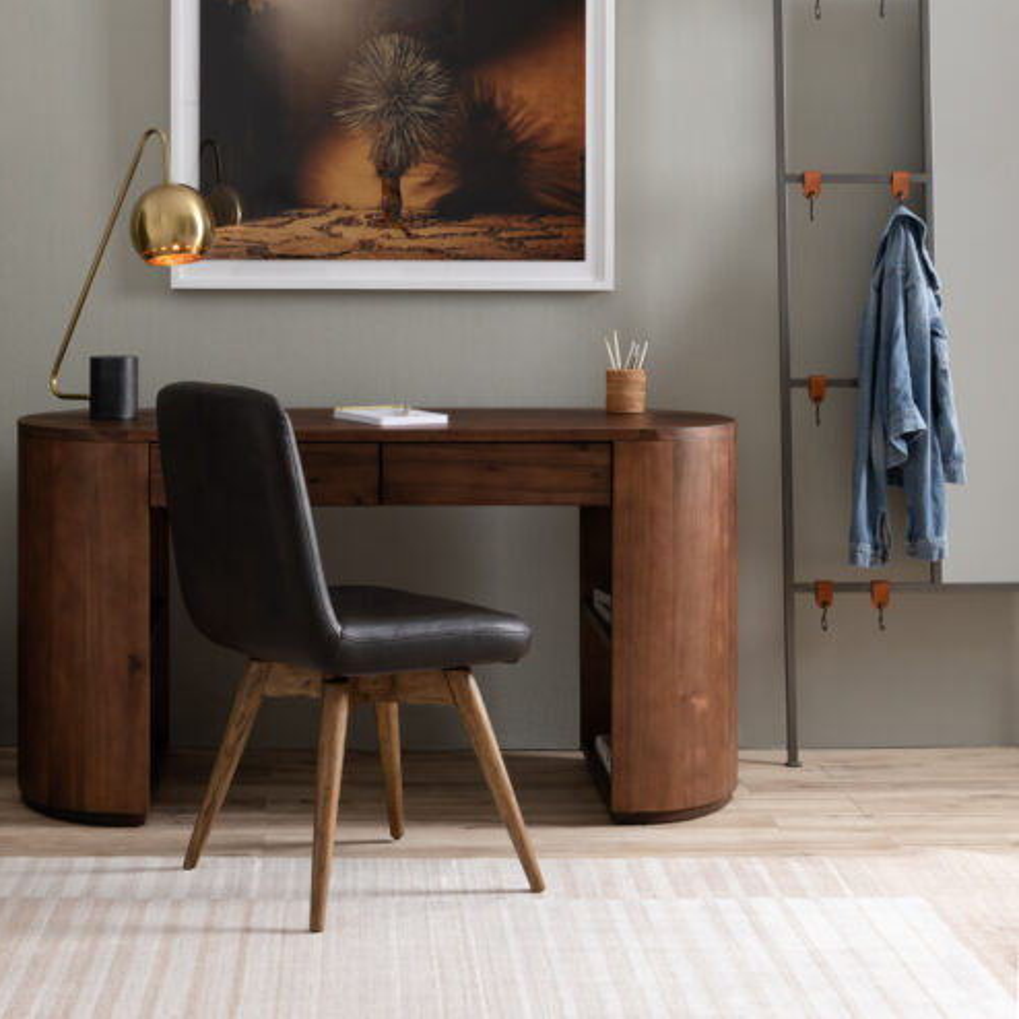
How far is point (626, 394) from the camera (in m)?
3.039
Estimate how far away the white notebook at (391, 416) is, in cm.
284.2
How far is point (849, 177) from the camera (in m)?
3.199
